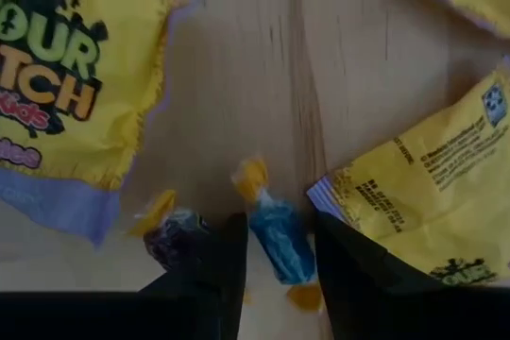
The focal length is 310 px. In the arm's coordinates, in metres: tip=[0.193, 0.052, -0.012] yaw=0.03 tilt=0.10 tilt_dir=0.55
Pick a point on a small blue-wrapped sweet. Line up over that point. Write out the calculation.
Small blue-wrapped sweet: pixel (276, 235)
Going straight down, the gripper lands at: (273, 223)
Error right in the image ~ 0.000 m
Error up in the image ~ -0.001 m
Image right, in the arm's axes = (cos(yaw), sin(yaw)) = (cos(0.03), sin(0.03)) = (1.000, 0.030)
Image up, in the arm's axes = (-sin(yaw), cos(yaw)) = (-0.030, 1.000)
Move = error right * image right + error up * image up = 0.000 * (1.000, 0.030) + (-0.001) * (-0.030, 1.000) = (0.000, -0.001) m
Goal = tip + move = (0.193, 0.052) + (0.000, -0.001) = (0.193, 0.051) m
Distance to move = sqrt(0.000**2 + (-0.001)**2) = 0.001 m
Lined up to begin with (within 0.02 m)? 0.001 < 0.02, so yes
